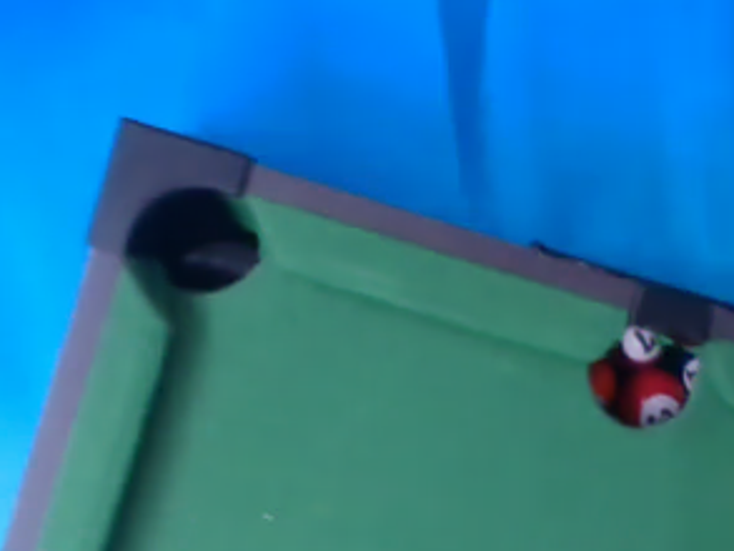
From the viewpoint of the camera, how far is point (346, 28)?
40.7 centimetres

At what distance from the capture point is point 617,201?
407 millimetres

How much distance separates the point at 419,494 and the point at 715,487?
0.314 ft

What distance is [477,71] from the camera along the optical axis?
406mm

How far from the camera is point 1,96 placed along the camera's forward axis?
414mm

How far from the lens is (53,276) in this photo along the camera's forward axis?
0.417 meters

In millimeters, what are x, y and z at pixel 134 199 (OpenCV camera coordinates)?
(-67, -22, 342)

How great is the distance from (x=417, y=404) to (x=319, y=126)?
11.1cm

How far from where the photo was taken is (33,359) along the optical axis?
41.9 cm

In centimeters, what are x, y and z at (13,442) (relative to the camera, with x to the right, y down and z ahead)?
(-12.4, 5.9, 42.1)

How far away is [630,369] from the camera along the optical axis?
0.386m

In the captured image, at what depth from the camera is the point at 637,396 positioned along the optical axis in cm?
38.3

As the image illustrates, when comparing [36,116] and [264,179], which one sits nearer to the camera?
[264,179]

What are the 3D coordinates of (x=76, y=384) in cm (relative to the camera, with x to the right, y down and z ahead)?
(-8.5, 3.2, 34.8)

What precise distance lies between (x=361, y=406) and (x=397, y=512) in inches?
1.40

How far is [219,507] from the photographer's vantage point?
0.364 metres

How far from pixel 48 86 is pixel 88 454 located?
138 mm

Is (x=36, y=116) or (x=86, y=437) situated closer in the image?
(x=86, y=437)

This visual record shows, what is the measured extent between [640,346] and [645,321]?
45 millimetres

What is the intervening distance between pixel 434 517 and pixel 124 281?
0.395ft

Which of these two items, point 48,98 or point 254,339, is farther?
point 48,98
